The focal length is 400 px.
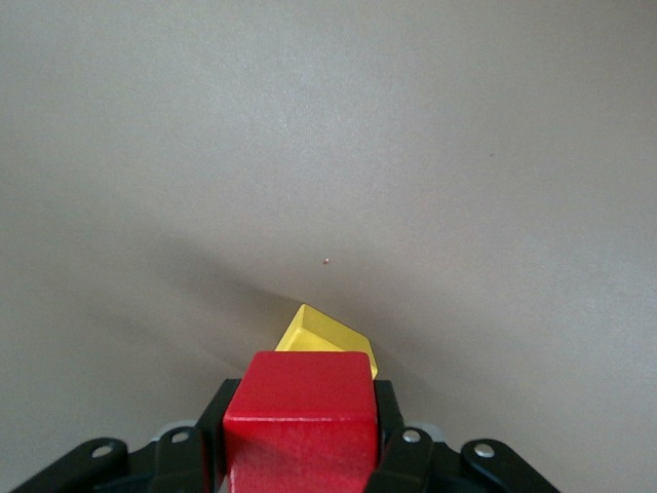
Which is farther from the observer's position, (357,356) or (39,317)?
(39,317)

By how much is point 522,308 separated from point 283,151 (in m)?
0.181

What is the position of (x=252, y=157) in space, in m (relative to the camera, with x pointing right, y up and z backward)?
(-0.048, 0.056, -0.238)

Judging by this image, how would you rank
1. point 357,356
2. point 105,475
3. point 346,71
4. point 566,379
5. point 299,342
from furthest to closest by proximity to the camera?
point 566,379, point 346,71, point 299,342, point 357,356, point 105,475

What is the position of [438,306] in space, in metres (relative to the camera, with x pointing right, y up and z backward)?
(0.068, -0.035, -0.254)

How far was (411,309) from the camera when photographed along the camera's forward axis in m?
0.254

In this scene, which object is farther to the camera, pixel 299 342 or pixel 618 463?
pixel 618 463

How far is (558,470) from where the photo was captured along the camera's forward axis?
272 mm

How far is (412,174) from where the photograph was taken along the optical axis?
0.242 meters

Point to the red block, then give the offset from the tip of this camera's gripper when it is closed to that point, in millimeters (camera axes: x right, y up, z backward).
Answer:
(299, 416), offset (0, 10, 39)

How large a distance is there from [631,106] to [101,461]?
0.313 metres

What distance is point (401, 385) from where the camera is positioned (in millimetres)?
261

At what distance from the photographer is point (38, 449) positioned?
25.9cm

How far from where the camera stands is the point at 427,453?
0.353ft

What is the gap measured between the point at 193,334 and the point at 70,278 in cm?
8.3

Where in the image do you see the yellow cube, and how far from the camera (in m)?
(326, 333), 0.225 m

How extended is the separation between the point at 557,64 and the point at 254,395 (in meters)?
0.249

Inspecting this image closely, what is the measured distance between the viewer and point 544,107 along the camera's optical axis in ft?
0.784

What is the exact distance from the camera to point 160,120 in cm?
23.4
